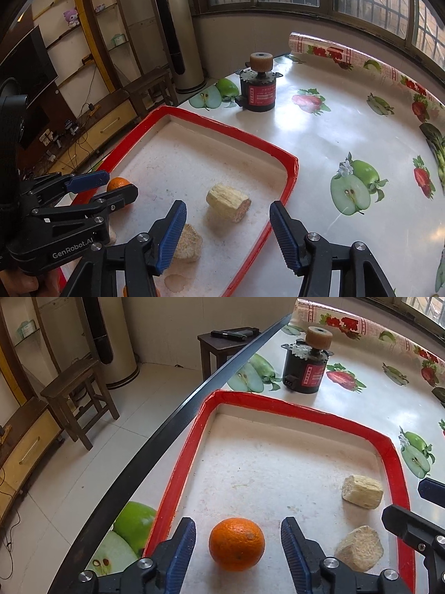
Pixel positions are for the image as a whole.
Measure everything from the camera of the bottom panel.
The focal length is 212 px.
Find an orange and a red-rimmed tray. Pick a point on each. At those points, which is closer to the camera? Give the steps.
Orange: at (237, 544), depth ≈ 12.0 cm
Red-rimmed tray: at (302, 411), depth ≈ 19.9 cm
Comparison: 12.0 < 19.9
Closer to the camera: orange
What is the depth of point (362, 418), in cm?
25.3
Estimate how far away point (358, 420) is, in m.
0.25
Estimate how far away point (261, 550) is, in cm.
12.7
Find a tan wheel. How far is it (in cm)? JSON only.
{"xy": [319, 338], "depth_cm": 21.0}
